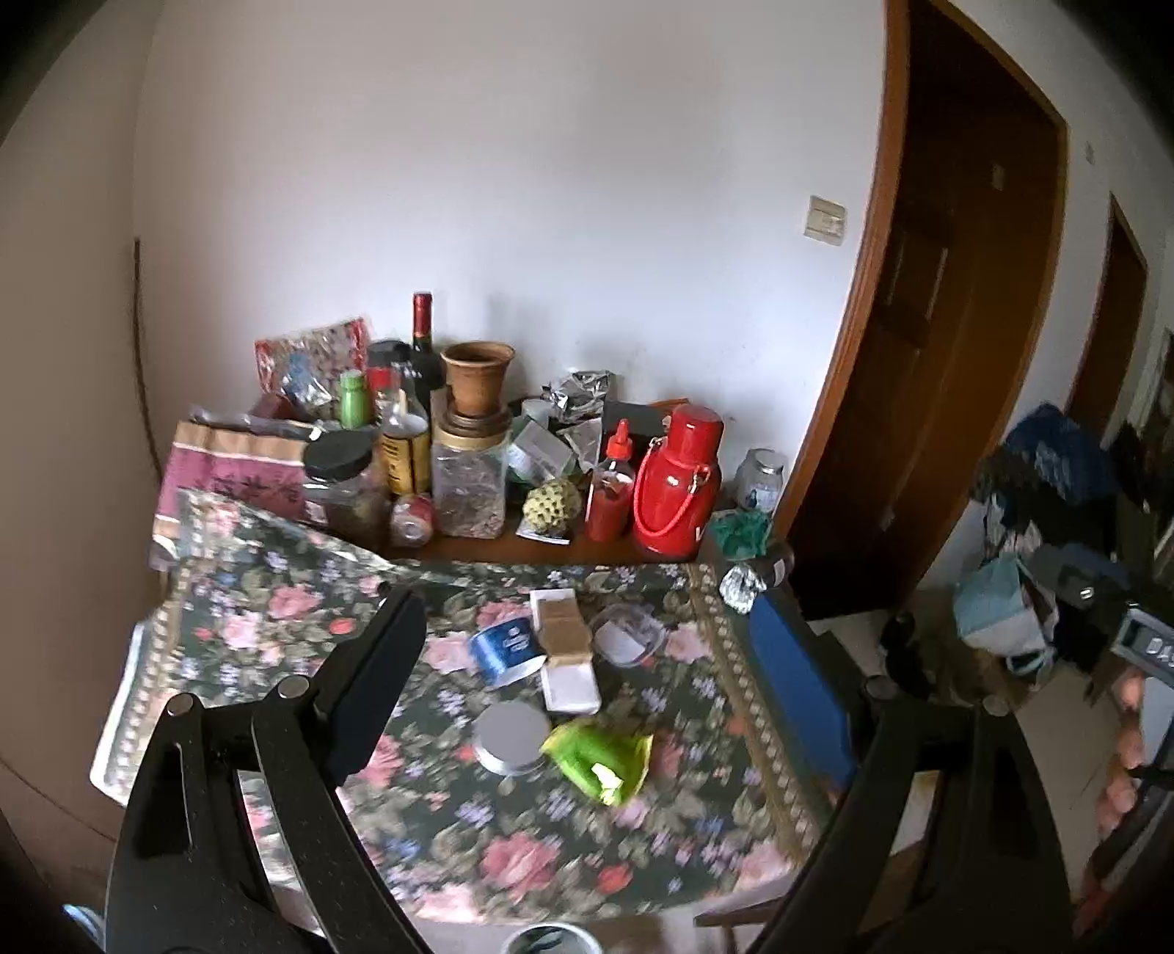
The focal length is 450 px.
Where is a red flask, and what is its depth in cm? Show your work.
Location: (679, 481)
Edges: (640, 467), (717, 493)
Size in the image = √((717 − 640)² + (493 − 467)²) = 81 px
True size ≈ 10.2 cm
Depth = focal length × true size ÷ size in the image = 450 × 10.2 ÷ 81 = 56.7 cm
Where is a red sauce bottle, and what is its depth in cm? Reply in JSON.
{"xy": [609, 501], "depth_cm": 58.2}
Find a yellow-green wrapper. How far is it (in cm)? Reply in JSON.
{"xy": [605, 766], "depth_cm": 32.4}
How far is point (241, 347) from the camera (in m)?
0.667
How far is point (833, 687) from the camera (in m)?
0.070
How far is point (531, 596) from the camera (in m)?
0.494
